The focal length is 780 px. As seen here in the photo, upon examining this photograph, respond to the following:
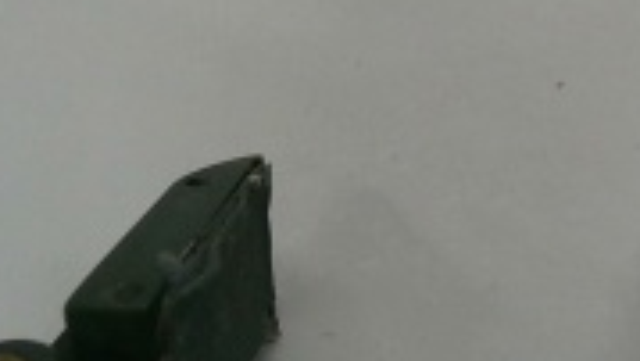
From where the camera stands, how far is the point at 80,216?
0.15 m

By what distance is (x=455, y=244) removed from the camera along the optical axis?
0.456 ft

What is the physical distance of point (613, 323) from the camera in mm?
129

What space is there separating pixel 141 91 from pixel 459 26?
0.212 ft

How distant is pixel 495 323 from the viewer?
0.434 feet

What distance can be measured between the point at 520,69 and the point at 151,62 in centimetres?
7.4

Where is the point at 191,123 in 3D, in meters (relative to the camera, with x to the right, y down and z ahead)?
(-0.024, -0.011, 0.156)

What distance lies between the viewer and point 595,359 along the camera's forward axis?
0.418ft

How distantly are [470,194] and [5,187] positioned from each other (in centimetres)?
8.7

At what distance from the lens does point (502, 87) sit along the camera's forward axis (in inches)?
5.89

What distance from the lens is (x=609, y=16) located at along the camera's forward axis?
0.15 meters

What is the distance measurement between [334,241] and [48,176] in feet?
0.18

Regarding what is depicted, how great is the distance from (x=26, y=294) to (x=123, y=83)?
44mm

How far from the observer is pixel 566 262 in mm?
135

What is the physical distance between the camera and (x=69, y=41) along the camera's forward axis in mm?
167

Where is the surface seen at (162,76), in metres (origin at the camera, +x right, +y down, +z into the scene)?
(-0.030, -0.021, 0.161)

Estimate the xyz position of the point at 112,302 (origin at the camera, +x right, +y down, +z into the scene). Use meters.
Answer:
(-0.018, 0.011, 0.073)

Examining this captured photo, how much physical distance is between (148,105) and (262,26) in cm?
2.8
